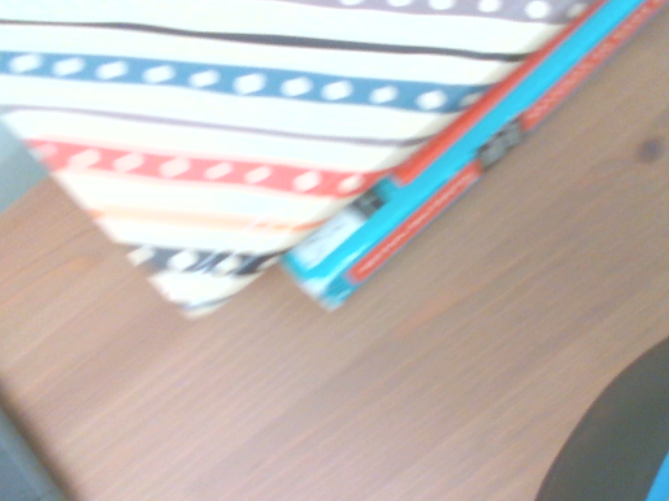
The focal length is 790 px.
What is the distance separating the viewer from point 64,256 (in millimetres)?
321

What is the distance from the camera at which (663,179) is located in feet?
0.944

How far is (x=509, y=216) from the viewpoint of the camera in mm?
293

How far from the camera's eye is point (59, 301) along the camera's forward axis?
1.044ft

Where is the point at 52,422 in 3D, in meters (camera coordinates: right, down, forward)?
(-0.109, 0.067, 0.310)

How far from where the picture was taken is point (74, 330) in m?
0.315

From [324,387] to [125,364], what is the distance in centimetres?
7.9

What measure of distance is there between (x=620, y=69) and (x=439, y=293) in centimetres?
10.9

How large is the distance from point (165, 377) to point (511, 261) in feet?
0.454

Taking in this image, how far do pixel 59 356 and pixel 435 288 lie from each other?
0.493ft

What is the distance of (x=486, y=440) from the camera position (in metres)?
0.281

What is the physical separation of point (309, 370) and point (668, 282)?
134mm

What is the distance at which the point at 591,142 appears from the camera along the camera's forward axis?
0.294 metres

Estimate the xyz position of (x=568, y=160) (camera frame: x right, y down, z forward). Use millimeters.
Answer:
(87, -34, 294)

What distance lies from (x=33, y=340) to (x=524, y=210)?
198 mm

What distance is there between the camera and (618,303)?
0.282 meters

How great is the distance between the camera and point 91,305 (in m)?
0.316

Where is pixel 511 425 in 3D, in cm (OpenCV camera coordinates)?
(6.3, 6.3, 28.1)
